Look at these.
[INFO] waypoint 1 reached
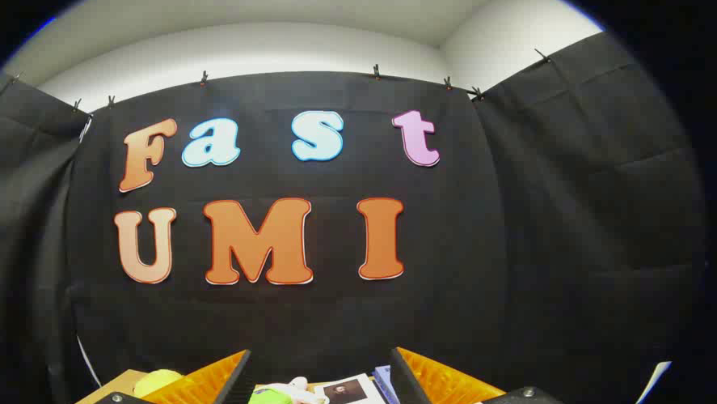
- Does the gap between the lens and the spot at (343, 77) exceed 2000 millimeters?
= No
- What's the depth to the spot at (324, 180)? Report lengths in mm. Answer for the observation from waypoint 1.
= 915
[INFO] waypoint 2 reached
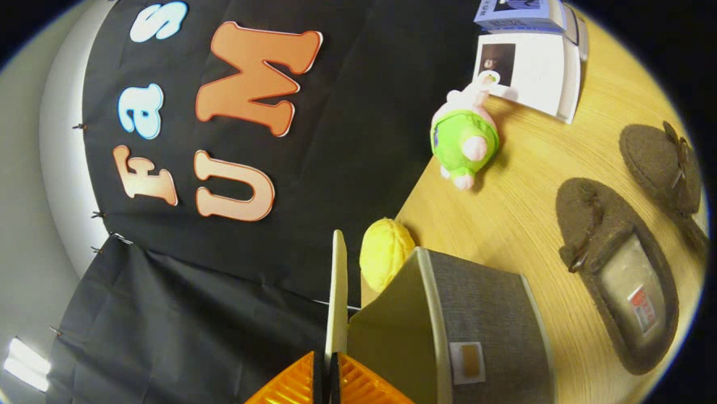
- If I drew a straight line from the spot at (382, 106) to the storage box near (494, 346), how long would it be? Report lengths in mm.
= 662
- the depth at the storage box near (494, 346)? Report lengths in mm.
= 178
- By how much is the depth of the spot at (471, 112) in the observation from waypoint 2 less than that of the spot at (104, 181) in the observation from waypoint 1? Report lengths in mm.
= 347
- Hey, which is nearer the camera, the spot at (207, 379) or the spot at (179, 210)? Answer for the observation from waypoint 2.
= spot at (207, 379)
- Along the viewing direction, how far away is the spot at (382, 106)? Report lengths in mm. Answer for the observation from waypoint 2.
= 676
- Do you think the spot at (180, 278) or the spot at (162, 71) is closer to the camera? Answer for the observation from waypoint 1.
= spot at (180, 278)
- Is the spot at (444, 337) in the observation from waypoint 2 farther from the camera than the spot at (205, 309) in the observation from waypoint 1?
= No
